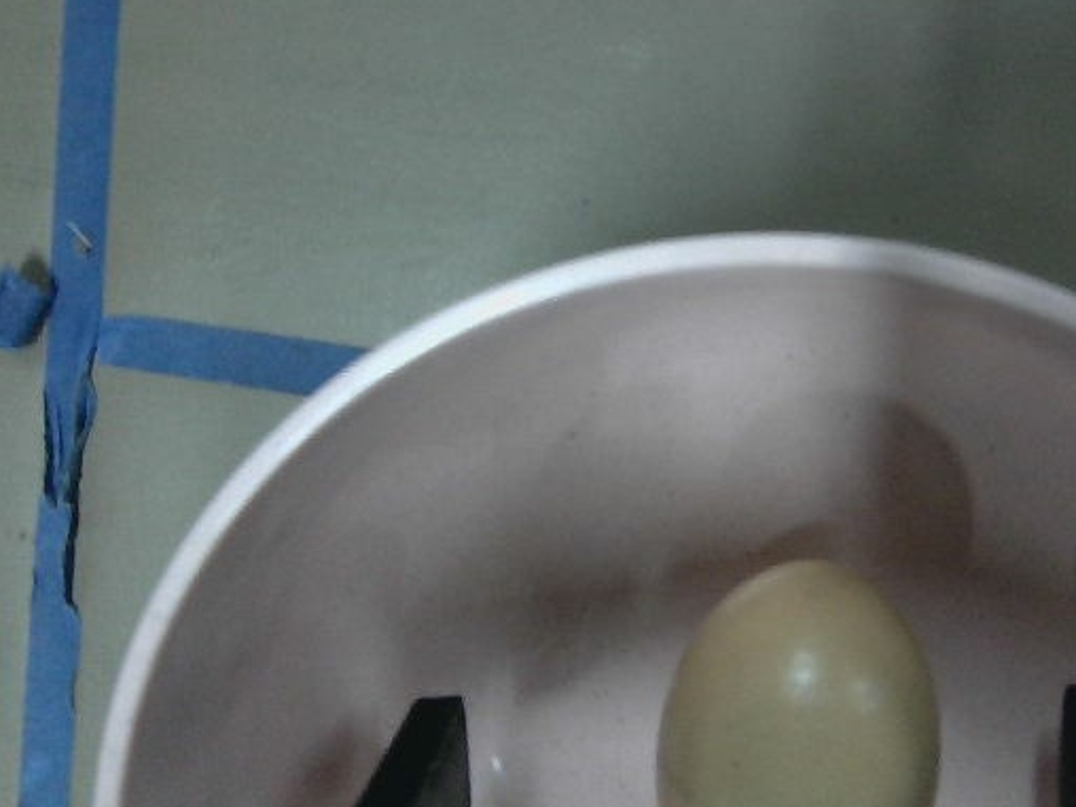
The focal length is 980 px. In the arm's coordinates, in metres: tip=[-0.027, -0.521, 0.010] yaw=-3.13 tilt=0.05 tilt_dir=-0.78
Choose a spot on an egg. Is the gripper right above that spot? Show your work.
Egg: pixel (797, 721)
Spot straight below the gripper: (757, 720)
Offset right in the image ≈ 0.005 m
Offset up in the image ≈ 0.009 m
Image right, in the arm's axes = (cos(yaw), sin(yaw)) = (cos(-3.13), sin(-3.13)) = (-1.000, -0.012)
Image up, in the arm's axes = (-sin(yaw), cos(yaw)) = (0.012, -1.000)
Move = offset right × image right + offset up × image up = 0.005 × (-1.000, -0.012) + 0.009 × (0.012, -1.000) = (-0.005, -0.009) m
Target = tip + move = (-0.027, -0.521) + (-0.005, -0.009) = (-0.032, -0.530) m
Distance to move = √((-0.005)² + (-0.009)²) = 0.010 m
Lined up (within 0.02 m)? 0.010 < 0.02, so yes
